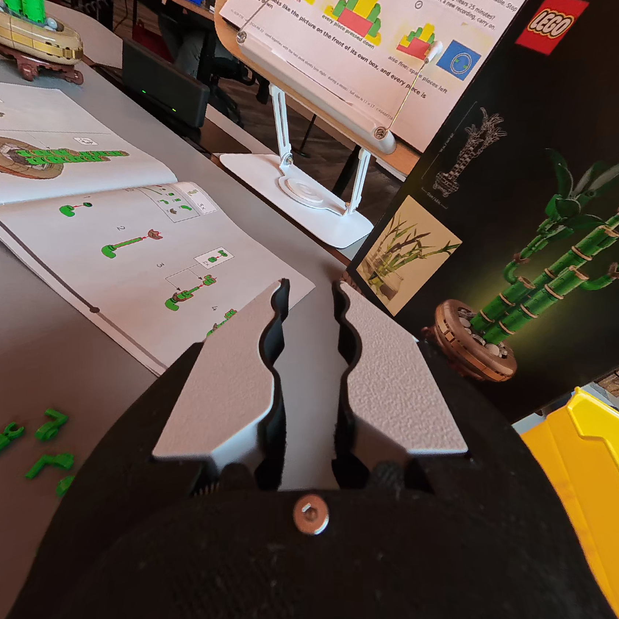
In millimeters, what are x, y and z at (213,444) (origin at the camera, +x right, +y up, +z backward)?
(-21, -30, -65)

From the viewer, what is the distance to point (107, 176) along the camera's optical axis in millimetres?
274

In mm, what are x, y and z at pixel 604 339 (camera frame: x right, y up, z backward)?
(168, -17, -165)

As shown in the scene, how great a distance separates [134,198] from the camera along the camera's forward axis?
0.263 m

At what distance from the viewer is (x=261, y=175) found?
0.440 m

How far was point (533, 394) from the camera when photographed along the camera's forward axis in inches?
7.63

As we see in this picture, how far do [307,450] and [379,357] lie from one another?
12.3 cm

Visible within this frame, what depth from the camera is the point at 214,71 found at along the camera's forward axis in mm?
2404

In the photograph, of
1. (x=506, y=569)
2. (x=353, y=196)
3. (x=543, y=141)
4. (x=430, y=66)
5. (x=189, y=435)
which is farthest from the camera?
(x=353, y=196)

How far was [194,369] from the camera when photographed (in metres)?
0.085

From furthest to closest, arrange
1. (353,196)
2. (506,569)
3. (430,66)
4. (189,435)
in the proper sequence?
(353,196), (430,66), (189,435), (506,569)

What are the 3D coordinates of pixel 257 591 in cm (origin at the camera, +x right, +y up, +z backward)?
(-0.7, -4.0, -4.2)

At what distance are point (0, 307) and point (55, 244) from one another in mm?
58

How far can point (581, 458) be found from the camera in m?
0.149

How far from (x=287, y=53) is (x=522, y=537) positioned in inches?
16.21

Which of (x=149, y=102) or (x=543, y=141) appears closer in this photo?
(x=543, y=141)

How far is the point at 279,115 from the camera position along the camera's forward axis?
0.404m

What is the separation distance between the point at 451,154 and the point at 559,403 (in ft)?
0.988

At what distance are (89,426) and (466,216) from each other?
0.262m

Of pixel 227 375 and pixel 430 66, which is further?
pixel 430 66

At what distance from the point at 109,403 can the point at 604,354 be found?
27.4 cm

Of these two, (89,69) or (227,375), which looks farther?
(89,69)

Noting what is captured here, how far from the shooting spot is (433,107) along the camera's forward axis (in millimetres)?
278
